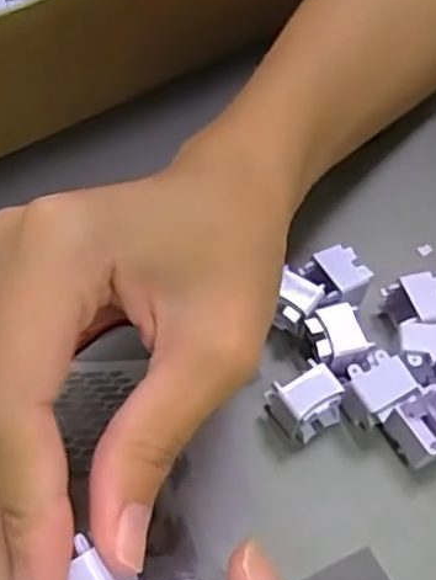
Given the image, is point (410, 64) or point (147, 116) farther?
point (147, 116)

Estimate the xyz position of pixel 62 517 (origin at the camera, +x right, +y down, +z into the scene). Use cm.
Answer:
(-3.3, 4.8, 14.4)

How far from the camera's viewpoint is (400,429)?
0.762ft

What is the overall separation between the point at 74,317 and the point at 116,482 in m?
0.04

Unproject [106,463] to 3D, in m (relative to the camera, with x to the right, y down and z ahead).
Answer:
(-0.027, 0.041, 0.163)

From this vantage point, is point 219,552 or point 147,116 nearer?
point 219,552

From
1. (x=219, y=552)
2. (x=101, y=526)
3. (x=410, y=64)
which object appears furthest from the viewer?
(x=410, y=64)

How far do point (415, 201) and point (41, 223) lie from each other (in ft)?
0.65

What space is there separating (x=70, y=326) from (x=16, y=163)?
0.18 metres

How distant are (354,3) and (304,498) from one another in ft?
0.63

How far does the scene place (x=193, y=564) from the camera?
218mm

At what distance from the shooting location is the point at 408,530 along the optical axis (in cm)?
22.9

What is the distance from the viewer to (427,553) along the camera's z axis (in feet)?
0.74

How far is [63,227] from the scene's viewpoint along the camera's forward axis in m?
0.16

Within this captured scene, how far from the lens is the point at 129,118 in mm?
331

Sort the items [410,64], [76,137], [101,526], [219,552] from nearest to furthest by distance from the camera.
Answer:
1. [101,526]
2. [219,552]
3. [410,64]
4. [76,137]

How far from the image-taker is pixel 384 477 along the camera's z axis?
237 mm

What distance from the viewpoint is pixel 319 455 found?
23.9 cm

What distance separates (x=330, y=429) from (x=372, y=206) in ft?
0.35

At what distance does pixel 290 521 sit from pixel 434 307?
8.9 cm

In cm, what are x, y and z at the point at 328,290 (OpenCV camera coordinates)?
(3.8, 0.0, 25.5)

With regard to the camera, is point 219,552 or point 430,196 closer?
point 219,552

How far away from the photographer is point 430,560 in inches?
8.87
